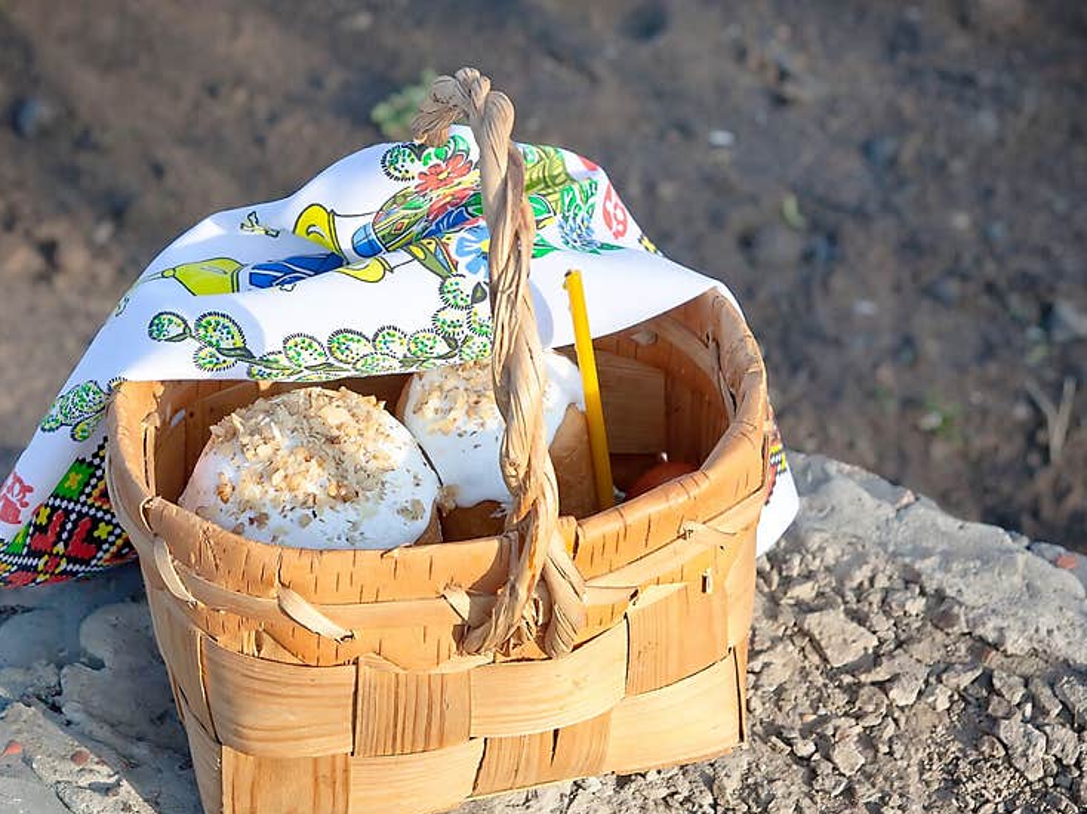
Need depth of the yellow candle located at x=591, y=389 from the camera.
approximately 98.1 cm
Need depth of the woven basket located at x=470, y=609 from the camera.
approximately 84.6 cm
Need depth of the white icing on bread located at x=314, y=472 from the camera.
approximately 91.4 cm
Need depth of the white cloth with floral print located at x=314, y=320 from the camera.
approximately 96.3 cm
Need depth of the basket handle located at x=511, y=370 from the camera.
approximately 81.0 cm
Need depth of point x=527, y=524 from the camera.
approximately 82.6 cm
